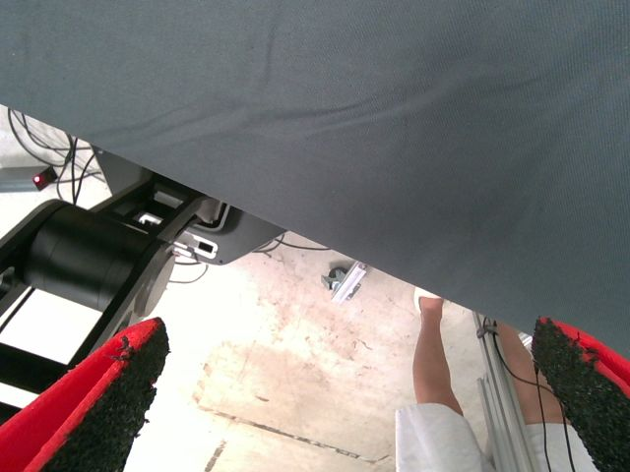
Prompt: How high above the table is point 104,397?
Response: 161 mm.

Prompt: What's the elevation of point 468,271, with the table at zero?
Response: 0 mm.

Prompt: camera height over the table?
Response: 193 mm.

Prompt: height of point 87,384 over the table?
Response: 159 mm.

